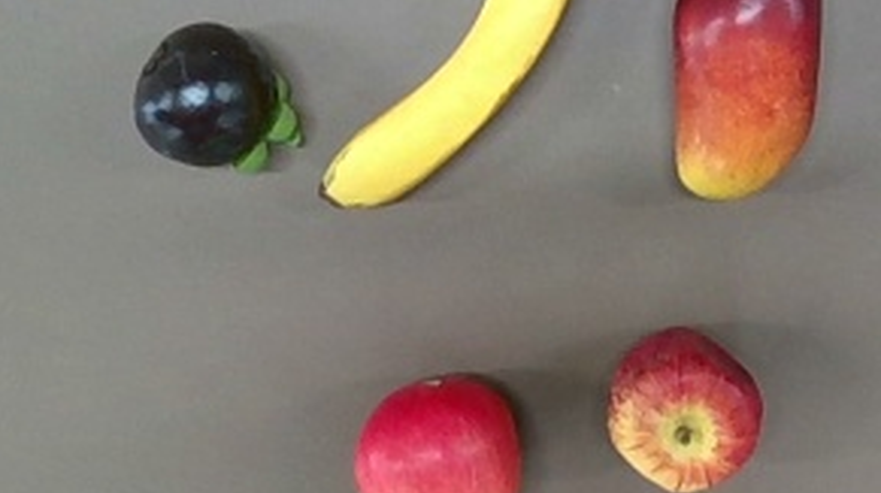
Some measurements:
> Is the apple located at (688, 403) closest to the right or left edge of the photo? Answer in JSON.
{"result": "right"}
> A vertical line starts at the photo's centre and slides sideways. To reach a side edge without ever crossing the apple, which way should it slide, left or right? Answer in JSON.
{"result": "left"}
